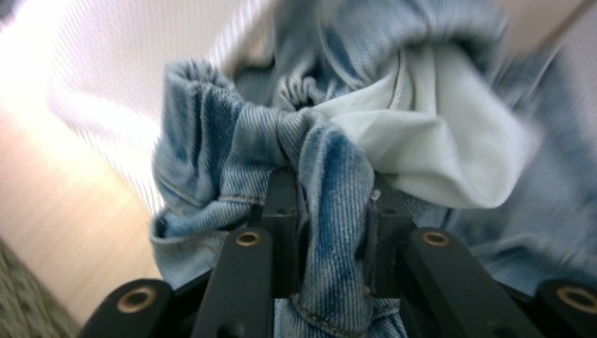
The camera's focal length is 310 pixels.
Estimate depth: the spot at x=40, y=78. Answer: About 273 millimeters.
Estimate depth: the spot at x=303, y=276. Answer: About 78 millimeters.
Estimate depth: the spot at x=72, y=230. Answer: About 209 millimeters.
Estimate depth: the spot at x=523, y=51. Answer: About 201 millimeters.
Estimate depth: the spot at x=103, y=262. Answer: About 196 millimeters.
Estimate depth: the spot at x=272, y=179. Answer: About 91 millimeters.
